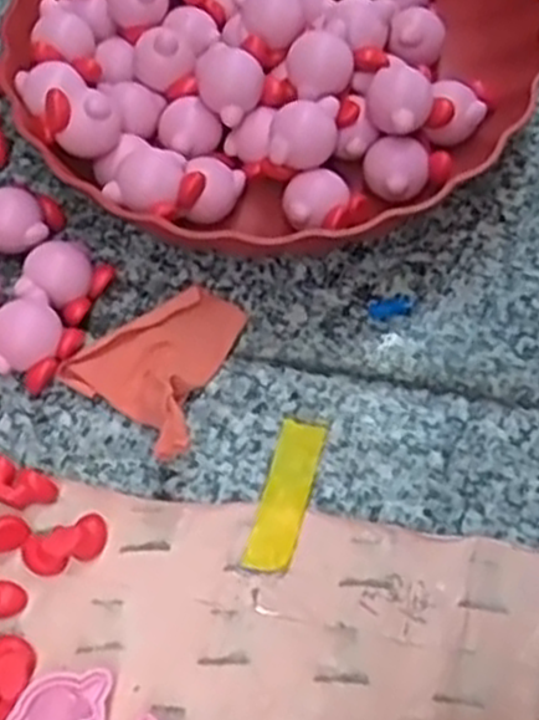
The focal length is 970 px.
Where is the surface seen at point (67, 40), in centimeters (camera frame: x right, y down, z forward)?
(-9.5, -15.0, 44.7)

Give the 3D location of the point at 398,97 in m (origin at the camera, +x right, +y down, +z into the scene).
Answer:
(0.056, -0.114, 0.418)

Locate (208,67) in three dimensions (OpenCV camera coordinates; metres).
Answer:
(-0.028, -0.133, 0.435)

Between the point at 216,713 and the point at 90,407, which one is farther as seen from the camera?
the point at 90,407

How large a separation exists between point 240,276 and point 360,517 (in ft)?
0.41

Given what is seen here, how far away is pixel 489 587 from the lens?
0.36 meters

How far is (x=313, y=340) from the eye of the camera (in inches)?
16.42

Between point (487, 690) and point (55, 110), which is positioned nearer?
point (487, 690)

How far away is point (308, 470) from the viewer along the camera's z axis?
0.38 metres

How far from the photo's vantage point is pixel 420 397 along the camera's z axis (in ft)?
1.29

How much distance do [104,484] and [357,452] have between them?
9.9 cm

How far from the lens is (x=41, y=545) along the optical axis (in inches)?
13.92

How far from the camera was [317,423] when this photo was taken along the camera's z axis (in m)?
0.39

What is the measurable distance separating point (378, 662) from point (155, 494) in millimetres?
104

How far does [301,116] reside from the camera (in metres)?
0.41

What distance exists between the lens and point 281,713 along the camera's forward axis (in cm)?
33.4

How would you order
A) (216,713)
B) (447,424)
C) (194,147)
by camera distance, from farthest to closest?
(194,147)
(447,424)
(216,713)

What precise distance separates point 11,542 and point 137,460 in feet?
0.19

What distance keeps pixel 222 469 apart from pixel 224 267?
0.10 meters

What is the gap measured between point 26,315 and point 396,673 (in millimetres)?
195

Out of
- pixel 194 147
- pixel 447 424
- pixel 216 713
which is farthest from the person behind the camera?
pixel 194 147

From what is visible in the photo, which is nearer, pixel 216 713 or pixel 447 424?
pixel 216 713

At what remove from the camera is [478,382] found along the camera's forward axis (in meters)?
0.40
